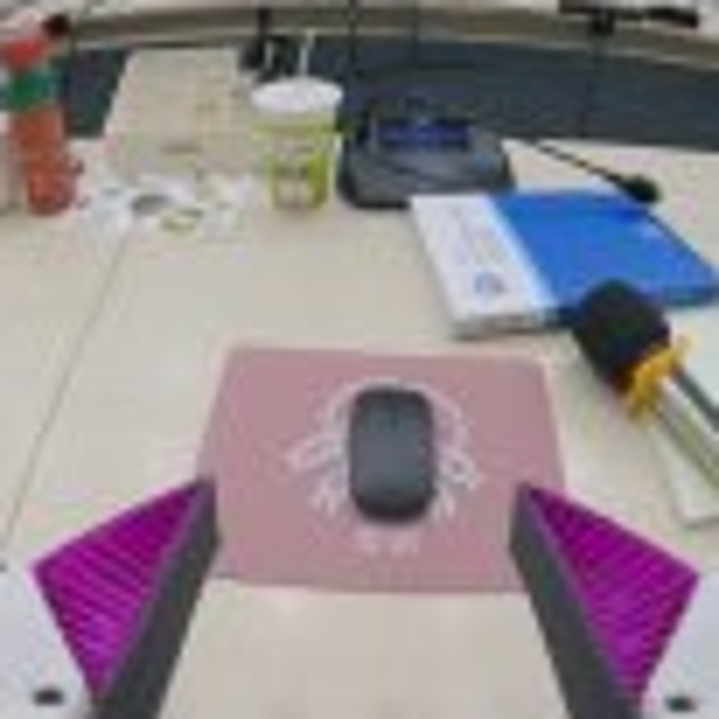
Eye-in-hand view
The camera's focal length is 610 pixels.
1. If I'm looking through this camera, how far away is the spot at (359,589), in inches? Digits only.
14.3
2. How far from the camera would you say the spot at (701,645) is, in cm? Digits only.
8.2
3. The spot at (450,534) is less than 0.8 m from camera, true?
yep
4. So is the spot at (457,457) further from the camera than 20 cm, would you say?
yep
